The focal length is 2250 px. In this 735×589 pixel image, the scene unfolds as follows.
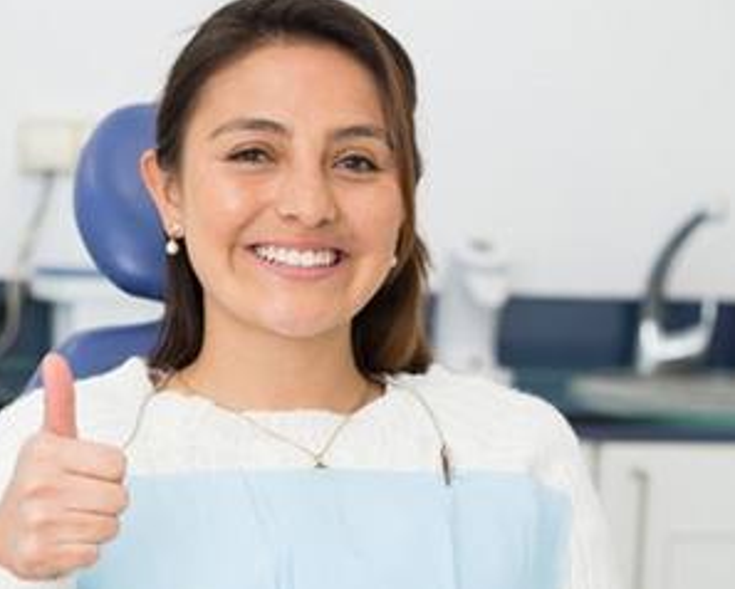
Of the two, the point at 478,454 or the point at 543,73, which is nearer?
the point at 478,454

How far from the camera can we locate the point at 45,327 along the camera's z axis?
9.60 ft

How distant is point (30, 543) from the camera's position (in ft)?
4.39

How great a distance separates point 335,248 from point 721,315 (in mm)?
1654

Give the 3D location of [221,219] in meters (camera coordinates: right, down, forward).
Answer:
(-0.11, -0.06, 1.71)

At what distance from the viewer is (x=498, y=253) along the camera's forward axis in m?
3.11

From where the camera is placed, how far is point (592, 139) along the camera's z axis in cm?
322

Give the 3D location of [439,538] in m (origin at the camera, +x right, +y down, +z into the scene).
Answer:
(0.05, 0.18, 1.66)

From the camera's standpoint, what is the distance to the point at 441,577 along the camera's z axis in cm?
165

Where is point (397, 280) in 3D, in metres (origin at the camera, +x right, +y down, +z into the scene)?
(0.02, -0.01, 1.87)

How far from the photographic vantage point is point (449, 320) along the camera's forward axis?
9.98 ft

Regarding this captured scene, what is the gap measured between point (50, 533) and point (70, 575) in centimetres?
7

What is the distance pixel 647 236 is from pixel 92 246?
1.51 metres

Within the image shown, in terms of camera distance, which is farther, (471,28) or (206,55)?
(471,28)

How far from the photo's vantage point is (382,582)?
163 cm

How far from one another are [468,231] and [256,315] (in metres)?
1.47

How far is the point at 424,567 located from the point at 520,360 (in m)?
1.57

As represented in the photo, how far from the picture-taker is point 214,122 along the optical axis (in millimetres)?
1736

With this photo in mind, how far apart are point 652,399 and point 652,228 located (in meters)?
0.41

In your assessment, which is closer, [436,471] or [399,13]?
[436,471]

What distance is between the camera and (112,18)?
116 inches
